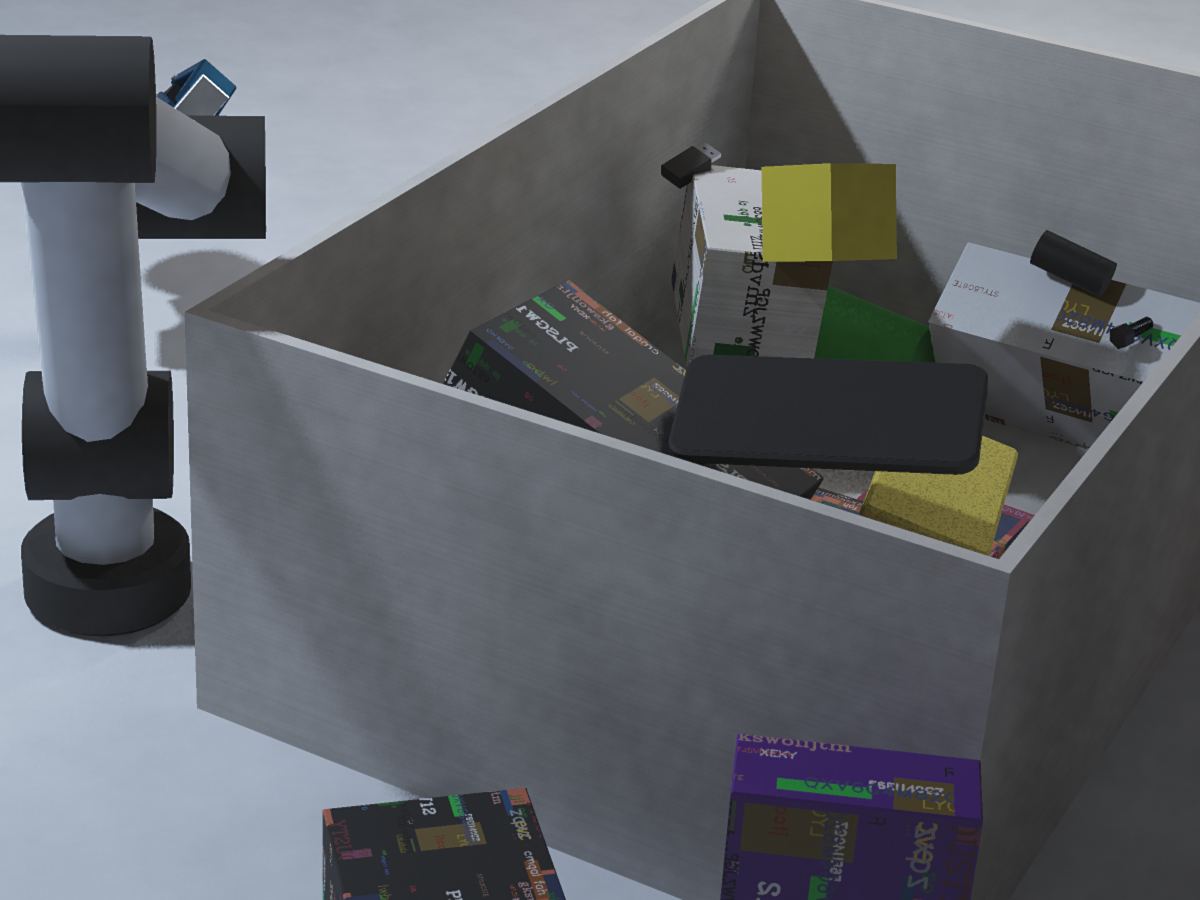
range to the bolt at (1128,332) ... 1.42 metres
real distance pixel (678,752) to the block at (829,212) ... 0.36 metres
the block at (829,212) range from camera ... 1.33 metres
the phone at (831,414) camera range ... 1.18 metres
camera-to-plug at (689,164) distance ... 1.46 metres
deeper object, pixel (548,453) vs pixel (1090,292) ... pixel (1090,292)
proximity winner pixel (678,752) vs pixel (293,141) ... pixel (678,752)
